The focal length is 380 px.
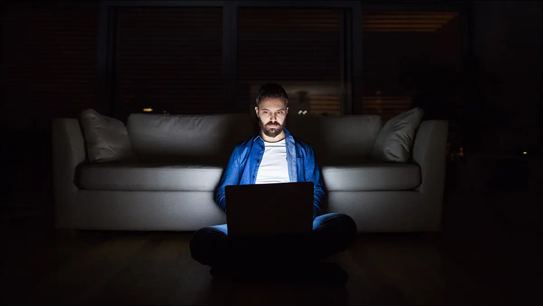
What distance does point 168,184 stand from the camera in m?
2.21

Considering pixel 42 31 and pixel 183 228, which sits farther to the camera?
pixel 42 31

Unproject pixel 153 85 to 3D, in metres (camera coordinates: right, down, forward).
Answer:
(-1.38, -0.79, 4.50)

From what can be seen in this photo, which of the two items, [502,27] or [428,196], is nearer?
[428,196]

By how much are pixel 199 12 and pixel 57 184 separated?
9.55 feet

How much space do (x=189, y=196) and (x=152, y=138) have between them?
815mm

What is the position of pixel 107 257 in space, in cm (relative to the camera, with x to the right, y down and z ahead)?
(-78, 50, 184)

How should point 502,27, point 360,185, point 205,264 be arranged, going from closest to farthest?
1. point 205,264
2. point 360,185
3. point 502,27

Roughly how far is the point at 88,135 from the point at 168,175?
2.10 ft

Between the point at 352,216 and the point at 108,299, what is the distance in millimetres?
1359

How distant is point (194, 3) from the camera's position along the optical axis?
14.1ft

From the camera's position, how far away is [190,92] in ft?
14.9

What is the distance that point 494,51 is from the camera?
4.43 meters

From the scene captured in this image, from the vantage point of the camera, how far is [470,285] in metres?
1.45

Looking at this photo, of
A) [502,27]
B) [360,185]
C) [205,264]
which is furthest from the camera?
[502,27]

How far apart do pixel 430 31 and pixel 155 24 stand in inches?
128

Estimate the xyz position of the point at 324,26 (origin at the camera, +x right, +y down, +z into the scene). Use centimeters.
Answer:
(61, -147, 448)

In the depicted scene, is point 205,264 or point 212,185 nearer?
point 205,264

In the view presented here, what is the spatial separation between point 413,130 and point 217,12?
2.94 meters

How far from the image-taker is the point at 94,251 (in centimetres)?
195

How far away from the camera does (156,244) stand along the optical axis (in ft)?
6.96

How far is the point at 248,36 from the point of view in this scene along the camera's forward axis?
14.6 ft

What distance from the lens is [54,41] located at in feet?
15.0
